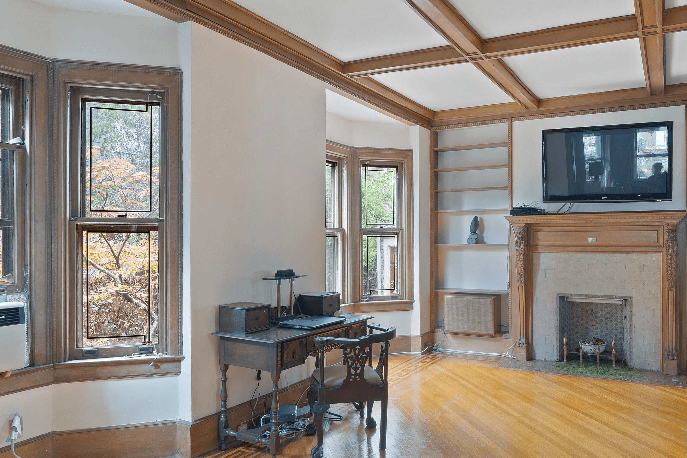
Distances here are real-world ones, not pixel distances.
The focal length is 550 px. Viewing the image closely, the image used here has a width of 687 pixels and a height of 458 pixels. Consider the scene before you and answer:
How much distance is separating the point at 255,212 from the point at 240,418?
1450 mm

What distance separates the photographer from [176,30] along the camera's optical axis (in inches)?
146

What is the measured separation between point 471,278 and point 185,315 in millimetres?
3996

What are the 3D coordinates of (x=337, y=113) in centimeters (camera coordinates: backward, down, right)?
(-621, -129, -3)

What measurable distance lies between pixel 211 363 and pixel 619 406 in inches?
128

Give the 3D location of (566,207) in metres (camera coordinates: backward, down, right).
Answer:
(-5.92, -0.24, 2.52)

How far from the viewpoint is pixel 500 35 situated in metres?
4.20

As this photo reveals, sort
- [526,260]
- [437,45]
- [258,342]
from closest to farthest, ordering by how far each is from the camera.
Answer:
[258,342] < [437,45] < [526,260]

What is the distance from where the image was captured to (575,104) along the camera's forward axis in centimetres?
584

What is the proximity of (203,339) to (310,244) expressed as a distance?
133 cm

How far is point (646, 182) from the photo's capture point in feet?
17.6

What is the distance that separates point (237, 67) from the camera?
3.97m

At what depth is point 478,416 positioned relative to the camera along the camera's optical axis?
4196 millimetres

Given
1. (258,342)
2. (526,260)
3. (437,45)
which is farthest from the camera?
(526,260)

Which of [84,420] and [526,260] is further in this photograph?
[526,260]

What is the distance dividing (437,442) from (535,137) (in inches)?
152

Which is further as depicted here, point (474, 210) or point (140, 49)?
point (474, 210)

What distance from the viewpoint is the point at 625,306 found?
5.65 metres

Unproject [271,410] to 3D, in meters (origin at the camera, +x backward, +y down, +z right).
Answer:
(-4.03, 1.31, -0.50)

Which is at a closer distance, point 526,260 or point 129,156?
point 129,156

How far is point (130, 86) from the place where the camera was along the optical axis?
3641mm

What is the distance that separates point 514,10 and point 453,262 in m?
3.67

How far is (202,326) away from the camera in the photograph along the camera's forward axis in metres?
3.66
